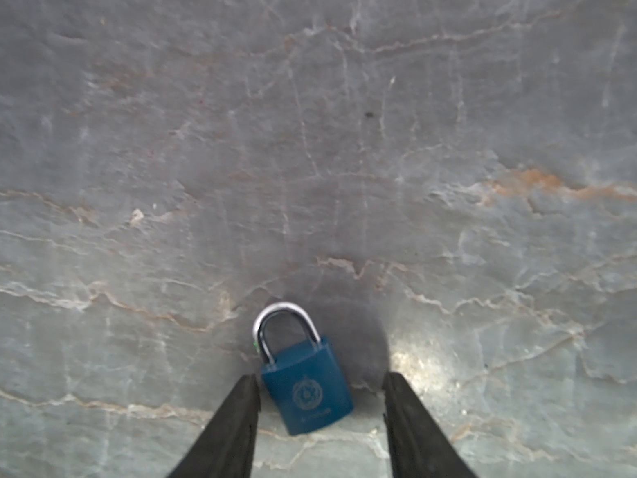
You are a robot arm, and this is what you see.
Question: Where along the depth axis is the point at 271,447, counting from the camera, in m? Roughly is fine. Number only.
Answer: 0.11

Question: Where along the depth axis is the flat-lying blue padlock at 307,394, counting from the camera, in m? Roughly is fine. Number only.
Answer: 0.09

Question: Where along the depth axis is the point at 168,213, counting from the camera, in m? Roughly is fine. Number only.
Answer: 0.09

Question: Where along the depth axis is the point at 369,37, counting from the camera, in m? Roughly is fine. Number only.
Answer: 0.08

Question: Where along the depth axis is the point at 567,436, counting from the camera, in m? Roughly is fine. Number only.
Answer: 0.11

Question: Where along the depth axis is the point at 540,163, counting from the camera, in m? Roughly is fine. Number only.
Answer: 0.09

